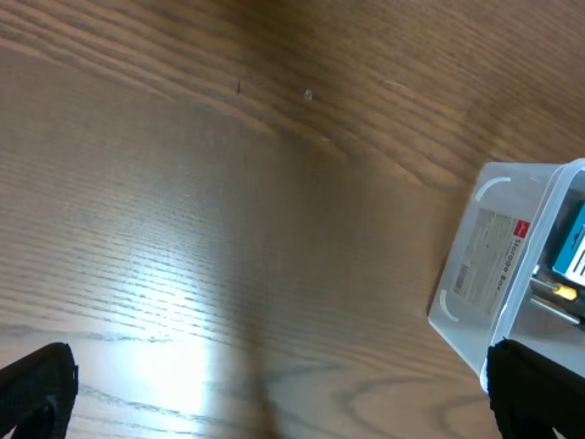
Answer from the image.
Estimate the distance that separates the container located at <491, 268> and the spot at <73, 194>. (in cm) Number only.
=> 31.9
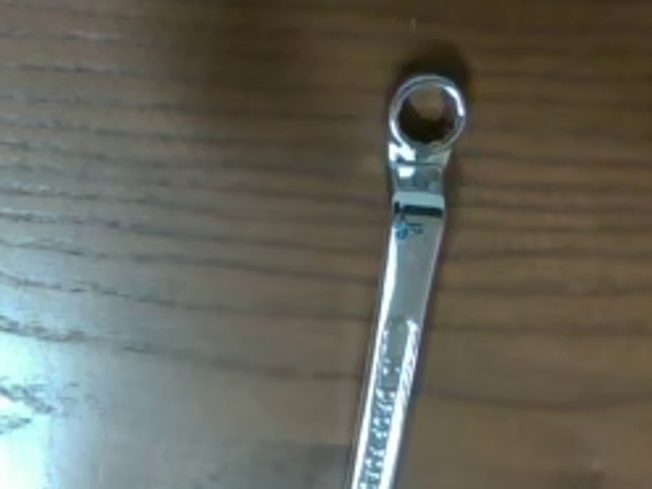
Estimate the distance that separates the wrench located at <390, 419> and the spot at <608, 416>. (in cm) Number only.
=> 5.1
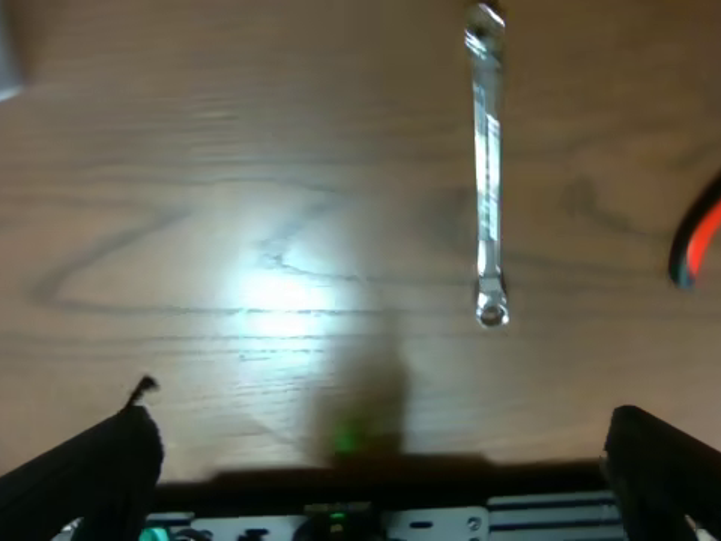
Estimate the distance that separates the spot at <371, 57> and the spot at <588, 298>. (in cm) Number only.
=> 17.9
